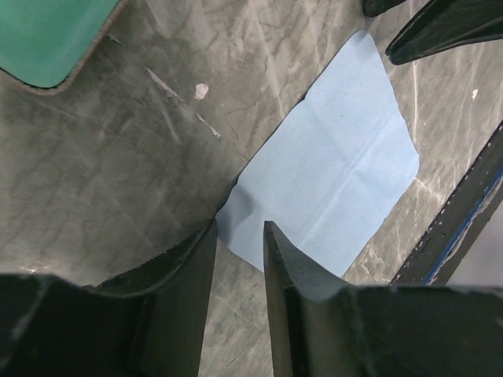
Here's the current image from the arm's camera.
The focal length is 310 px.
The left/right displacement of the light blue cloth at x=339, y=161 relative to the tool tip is 6.0 cm right.
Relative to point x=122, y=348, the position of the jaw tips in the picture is higher.
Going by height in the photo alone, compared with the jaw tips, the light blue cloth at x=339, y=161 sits higher.
